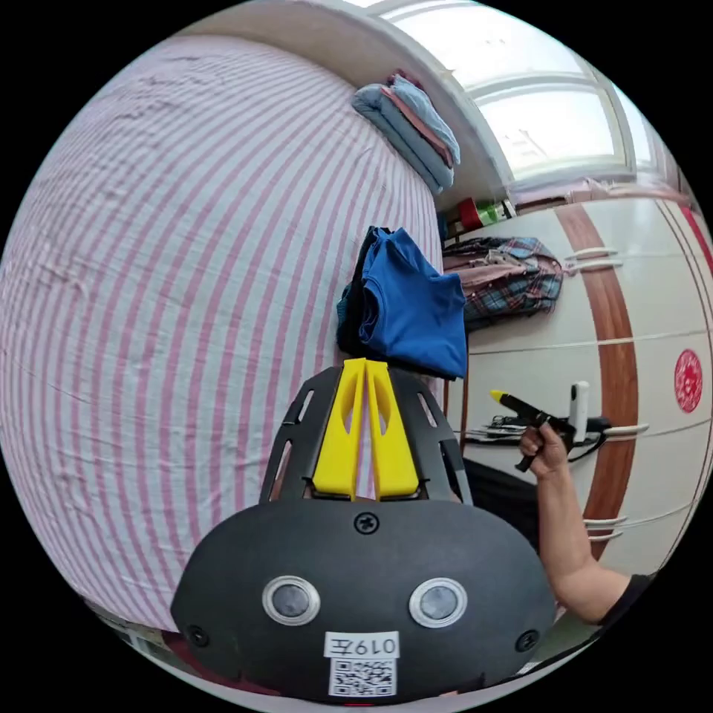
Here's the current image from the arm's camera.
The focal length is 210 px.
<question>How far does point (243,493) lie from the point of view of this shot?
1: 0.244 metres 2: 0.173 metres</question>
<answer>1</answer>
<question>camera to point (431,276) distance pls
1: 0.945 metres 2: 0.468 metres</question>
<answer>2</answer>
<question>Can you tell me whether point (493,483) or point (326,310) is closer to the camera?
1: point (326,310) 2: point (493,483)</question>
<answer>1</answer>
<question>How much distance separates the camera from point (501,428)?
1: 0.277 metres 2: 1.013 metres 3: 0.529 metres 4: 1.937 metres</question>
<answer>2</answer>
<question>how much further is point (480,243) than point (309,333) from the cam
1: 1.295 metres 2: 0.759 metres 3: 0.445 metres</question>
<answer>2</answer>
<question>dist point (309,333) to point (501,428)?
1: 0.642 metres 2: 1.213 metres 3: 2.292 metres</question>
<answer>2</answer>
